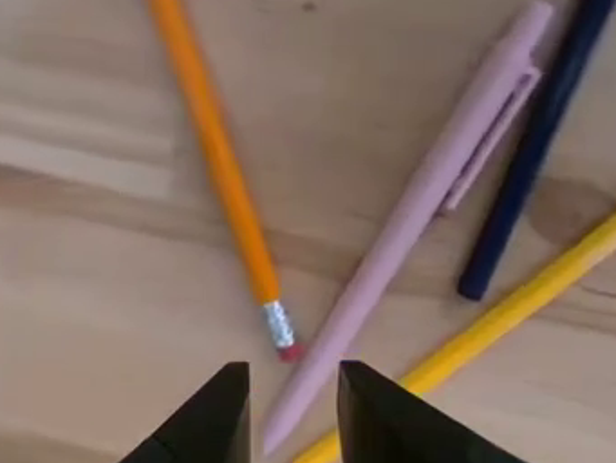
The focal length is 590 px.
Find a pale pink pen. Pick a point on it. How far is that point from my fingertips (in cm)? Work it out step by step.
Where the fingertips would meet: at (301, 384), depth: about 10.9 cm
Pale pink pen: at (506, 78), depth: about 13.7 cm
Ahead = object depth - fingertip depth = 13.7 - 10.9 = 2.8 cm
Right of the fingertips: about 5.1 cm
Down from the fingertips: about -6.7 cm
Total distance = sqrt(ahead^2 + right^2 + down^2) = sqrt(2.8^2 + 5.1^2 + (-6.7)^2) = 8.9 cm
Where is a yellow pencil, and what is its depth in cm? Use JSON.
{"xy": [513, 310], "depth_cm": 15.6}
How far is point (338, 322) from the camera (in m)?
0.167
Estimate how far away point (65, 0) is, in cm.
14.9
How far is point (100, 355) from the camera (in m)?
0.186
